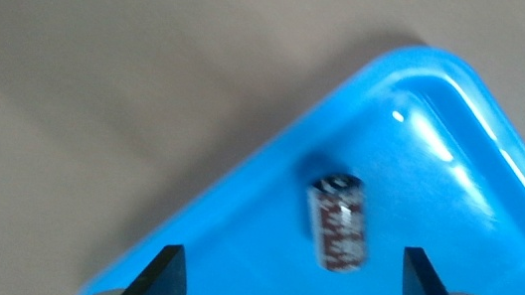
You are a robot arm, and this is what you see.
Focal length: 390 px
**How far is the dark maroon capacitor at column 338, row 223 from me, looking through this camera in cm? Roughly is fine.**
Around 20 centimetres.

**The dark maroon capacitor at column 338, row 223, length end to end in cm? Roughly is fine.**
It's 5 centimetres long.

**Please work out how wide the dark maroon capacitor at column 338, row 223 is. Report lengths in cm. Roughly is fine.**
Around 3 centimetres across.

